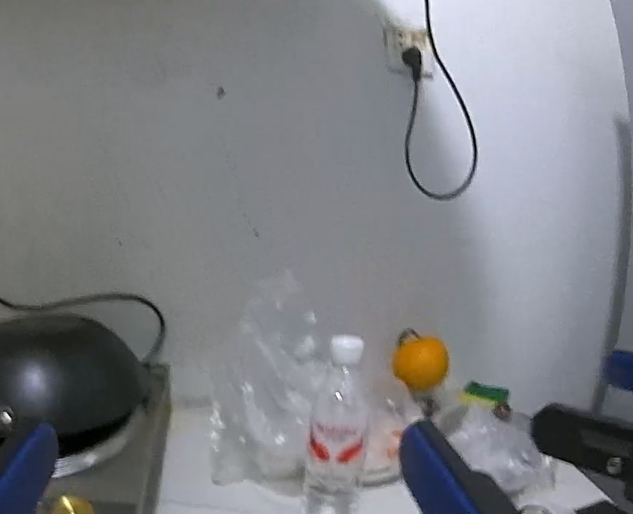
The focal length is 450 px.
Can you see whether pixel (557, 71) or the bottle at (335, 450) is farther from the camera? pixel (557, 71)
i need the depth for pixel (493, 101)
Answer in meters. 0.787 m
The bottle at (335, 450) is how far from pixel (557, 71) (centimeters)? 88.3 cm
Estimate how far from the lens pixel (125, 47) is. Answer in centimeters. 65.0 cm
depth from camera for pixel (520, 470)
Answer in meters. 0.396 m
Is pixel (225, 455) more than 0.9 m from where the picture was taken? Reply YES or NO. NO
